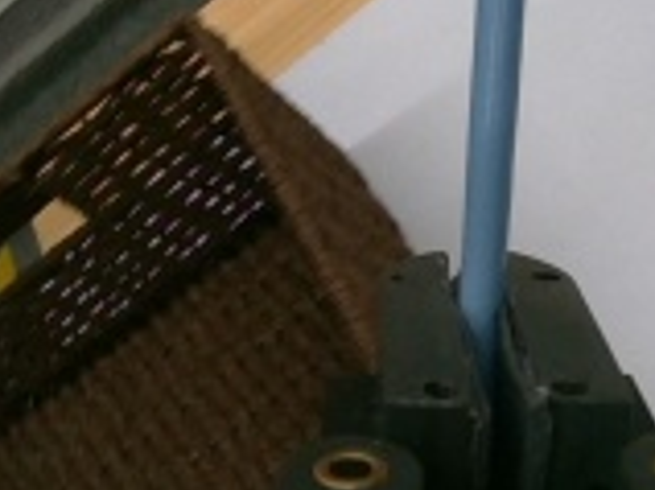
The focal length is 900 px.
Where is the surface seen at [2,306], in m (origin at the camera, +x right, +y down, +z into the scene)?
(-0.141, 0.027, 0.397)

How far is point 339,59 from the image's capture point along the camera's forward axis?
435 millimetres

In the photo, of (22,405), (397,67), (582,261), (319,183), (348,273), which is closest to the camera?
(348,273)

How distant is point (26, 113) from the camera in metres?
1.514

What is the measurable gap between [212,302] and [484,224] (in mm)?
339

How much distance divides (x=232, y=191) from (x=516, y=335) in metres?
0.319

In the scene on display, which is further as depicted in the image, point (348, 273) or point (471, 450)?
point (348, 273)

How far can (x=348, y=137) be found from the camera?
0.418 metres

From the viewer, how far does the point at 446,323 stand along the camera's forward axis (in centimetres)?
9.2

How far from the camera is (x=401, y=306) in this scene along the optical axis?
0.317ft

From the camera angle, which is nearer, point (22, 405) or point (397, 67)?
point (397, 67)

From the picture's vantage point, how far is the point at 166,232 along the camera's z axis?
1.328 ft

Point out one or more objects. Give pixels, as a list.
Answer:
- blue wire (496,47)

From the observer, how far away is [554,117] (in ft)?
1.215

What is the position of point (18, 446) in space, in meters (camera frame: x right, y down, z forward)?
(-0.153, 0.100, 0.449)

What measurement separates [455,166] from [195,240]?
124 mm

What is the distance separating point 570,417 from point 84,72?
1.484 metres

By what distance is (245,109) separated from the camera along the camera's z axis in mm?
294
